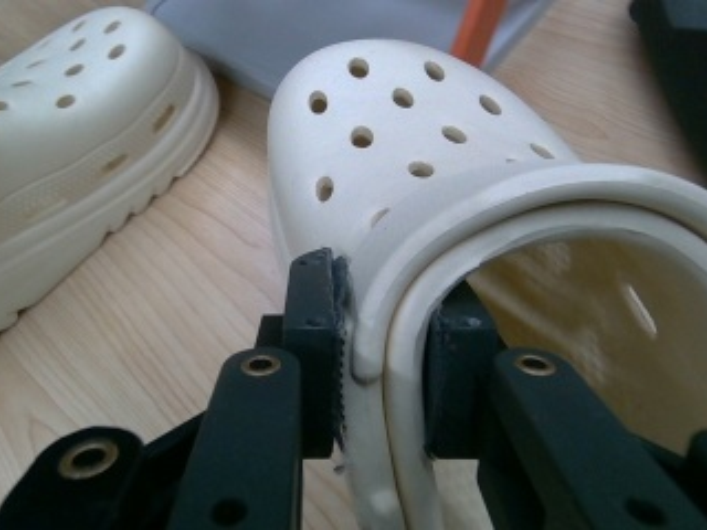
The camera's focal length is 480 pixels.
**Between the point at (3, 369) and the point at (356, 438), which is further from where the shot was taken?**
The point at (3, 369).

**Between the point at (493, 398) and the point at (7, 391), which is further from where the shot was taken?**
The point at (7, 391).

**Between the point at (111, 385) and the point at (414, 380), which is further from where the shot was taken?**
The point at (111, 385).

